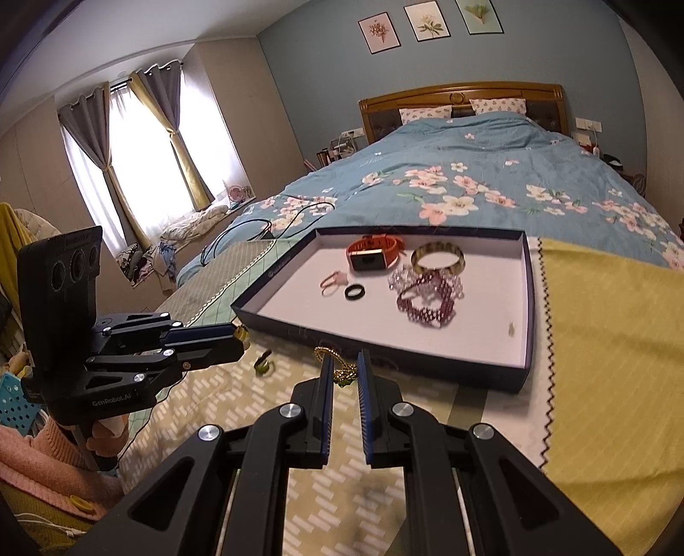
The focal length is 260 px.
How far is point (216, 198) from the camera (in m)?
2.376
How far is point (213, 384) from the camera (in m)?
0.238
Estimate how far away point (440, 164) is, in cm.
79.1
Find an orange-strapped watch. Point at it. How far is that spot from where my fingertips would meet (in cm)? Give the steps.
Where the fingertips would meet: at (345, 368), depth ≈ 12.9 cm
Orange-strapped watch: at (374, 252), depth ≈ 29.5 cm
Forward = object depth − fingertip depth = 29.5 − 12.9 = 16.6 cm
Right of the fingertips ≈ 3.4 cm
Down from the fingertips ≈ -8.7 cm
Straight-line distance = √(forward² + right² + down²) = √(16.6² + 3.4² + (-8.7)²) = 19.0 cm
